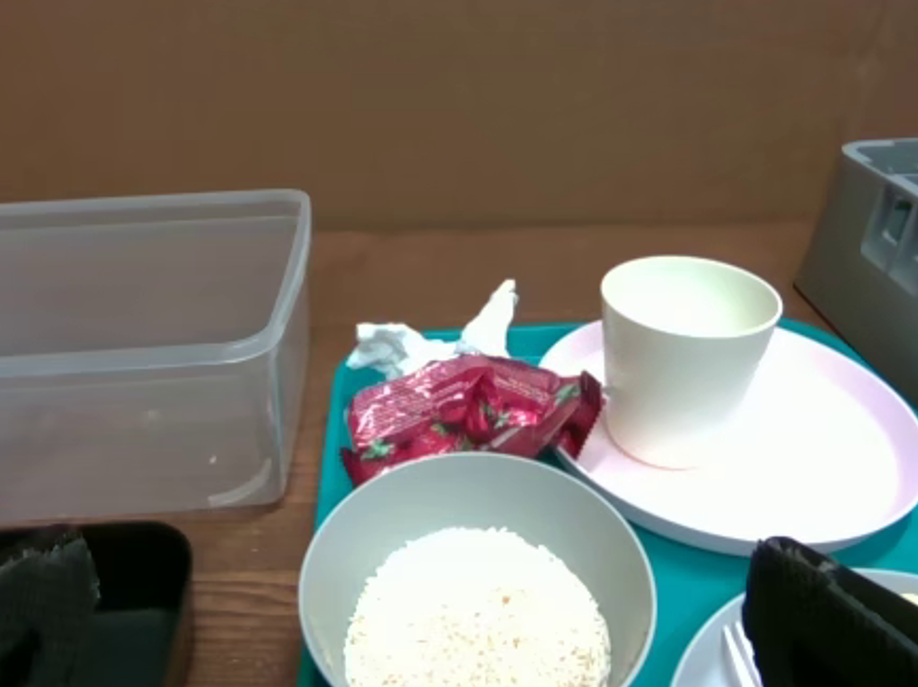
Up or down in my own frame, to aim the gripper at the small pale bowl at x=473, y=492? down
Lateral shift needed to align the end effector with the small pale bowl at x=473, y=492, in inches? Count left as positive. -0.9
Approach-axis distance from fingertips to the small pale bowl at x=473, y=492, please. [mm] 154
